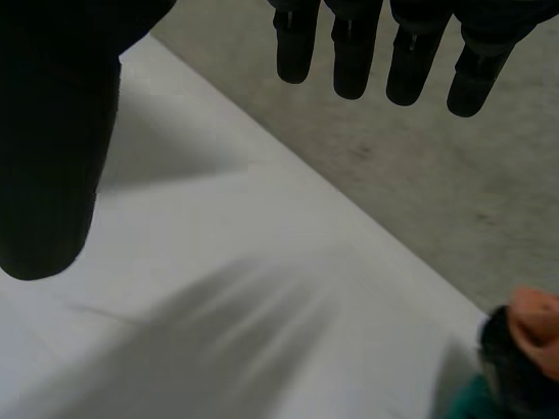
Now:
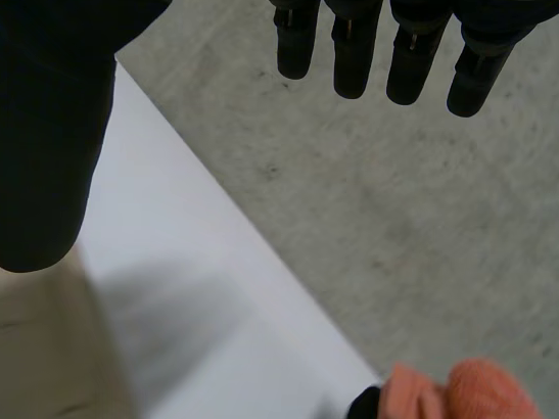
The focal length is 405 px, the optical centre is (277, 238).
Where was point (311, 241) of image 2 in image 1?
[412, 208]
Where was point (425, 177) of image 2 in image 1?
[516, 125]
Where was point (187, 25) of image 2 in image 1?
[268, 42]
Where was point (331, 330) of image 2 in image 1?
[446, 286]
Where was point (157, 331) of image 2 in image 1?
[309, 283]
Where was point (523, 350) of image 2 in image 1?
out of view
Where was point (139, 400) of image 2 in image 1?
[311, 327]
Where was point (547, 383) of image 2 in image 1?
out of view
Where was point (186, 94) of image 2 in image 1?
[277, 101]
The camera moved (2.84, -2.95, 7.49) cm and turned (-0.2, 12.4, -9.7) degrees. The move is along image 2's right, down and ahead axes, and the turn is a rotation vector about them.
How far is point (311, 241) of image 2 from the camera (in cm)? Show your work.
In image 1: (412, 208)
Lens distortion: small
Without the rotation = (412, 208) rotated by (0.2, -12.4, 9.7) degrees = (323, 223)
Parallax in y = 223 - 241 = -18 px
Pixels from centre = 223 - 238 = -15 px
Depth = (focal length * move down - pixels from centre * move ahead) / parallax = (405 * (-2.95) - (-15) * 7.49) / (-18) = (-1194.75 - (-112.35)) / (-18) = -1082.4 / (-18) = 60.1 cm
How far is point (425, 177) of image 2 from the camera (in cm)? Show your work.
In image 1: (516, 125)
Lens distortion: small
Without the rotation = (516, 125) rotated by (0.2, -12.4, 9.7) degrees = (424, 165)
Parallax in y = 165 - 177 = -12 px
Pixels from centre = 165 - 238 = -73 px
Depth = (focal length * move down - pixels from centre * move ahead) / parallax = (405 * (-2.95) - (-73) * 7.49) / (-12) = (-1194.75 - (-546.77)) / (-12) = -647.98 / (-12) = 54.0 cm
